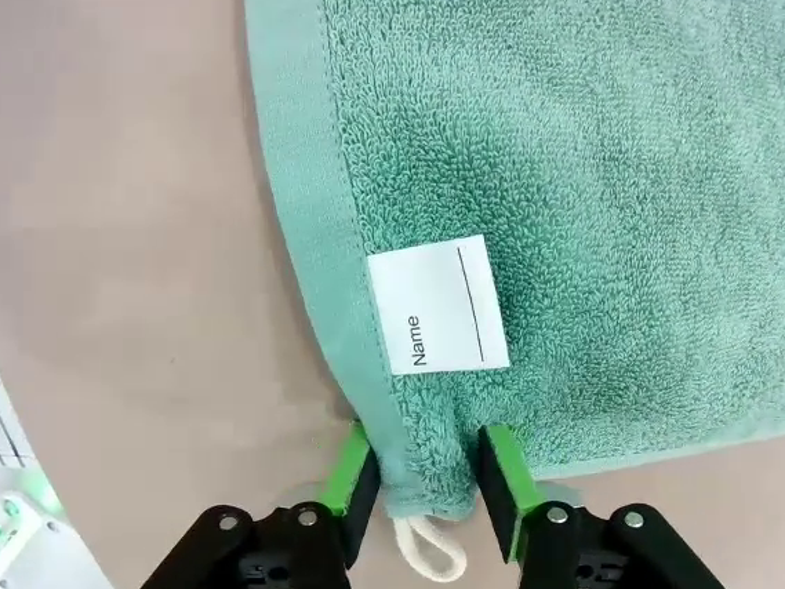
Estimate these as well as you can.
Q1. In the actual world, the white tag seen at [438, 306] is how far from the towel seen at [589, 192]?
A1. 1.9 inches

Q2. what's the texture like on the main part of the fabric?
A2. fuzzy little loops

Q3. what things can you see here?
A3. towel, label, cord loop, gripper fingers, tabletop

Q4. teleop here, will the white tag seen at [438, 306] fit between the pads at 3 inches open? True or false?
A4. true

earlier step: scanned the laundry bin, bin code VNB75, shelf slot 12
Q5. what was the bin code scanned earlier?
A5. the bin code was VNB75.

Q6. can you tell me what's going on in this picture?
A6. a gripper with black and green fingers is at the corner of a green towel lying on a brownish surface.

